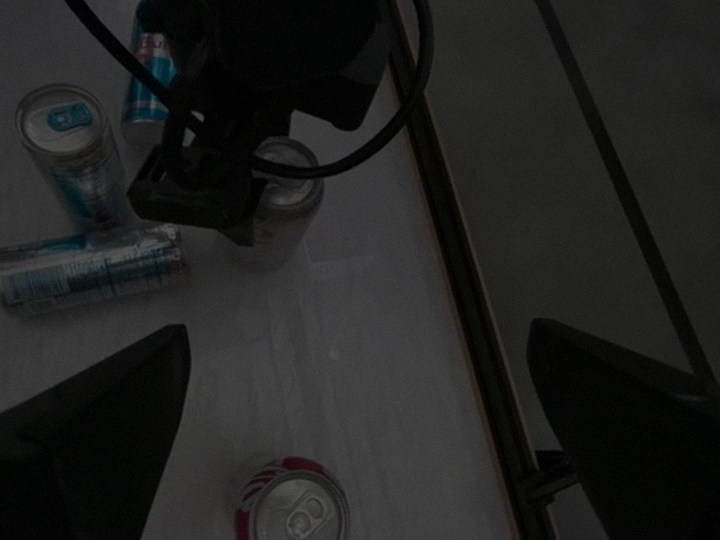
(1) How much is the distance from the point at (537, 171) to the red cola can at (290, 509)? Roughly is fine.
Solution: 1.49m
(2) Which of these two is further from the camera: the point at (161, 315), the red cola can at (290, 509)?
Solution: the point at (161, 315)
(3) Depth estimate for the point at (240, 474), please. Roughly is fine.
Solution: 0.36m
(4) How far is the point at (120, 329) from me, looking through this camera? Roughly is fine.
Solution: 0.37m
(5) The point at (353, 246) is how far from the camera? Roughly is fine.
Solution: 0.45m
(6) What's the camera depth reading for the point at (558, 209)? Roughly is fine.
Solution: 1.53m
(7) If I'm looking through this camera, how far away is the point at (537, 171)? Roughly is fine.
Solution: 1.56m
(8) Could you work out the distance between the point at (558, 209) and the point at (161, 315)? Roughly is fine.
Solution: 1.40m
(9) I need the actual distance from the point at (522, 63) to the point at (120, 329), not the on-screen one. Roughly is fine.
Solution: 1.70m
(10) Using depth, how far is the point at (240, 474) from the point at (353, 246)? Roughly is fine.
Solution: 0.22m
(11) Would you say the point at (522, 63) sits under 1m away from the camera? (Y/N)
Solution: N
